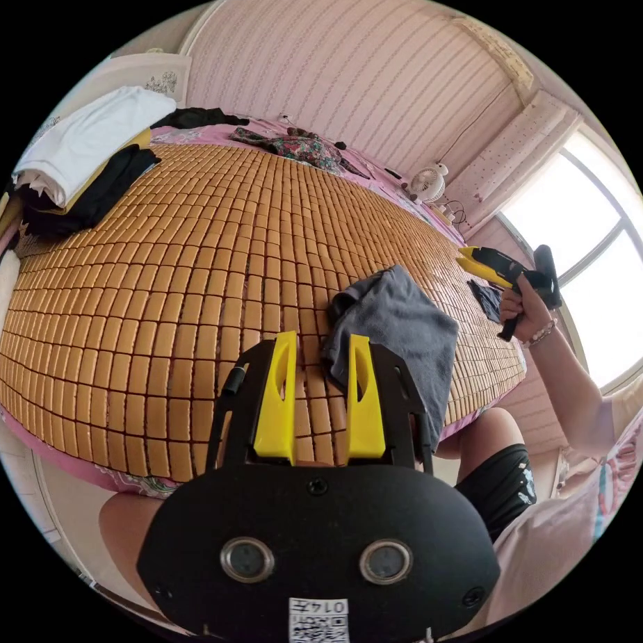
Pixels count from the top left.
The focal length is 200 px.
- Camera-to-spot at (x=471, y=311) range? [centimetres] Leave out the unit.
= 60.2
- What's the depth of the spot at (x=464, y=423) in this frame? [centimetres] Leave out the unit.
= 36.7
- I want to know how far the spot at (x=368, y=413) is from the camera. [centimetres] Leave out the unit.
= 7.1
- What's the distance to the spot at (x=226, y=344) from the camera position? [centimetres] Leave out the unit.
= 21.2
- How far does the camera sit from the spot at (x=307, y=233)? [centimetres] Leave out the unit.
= 39.0
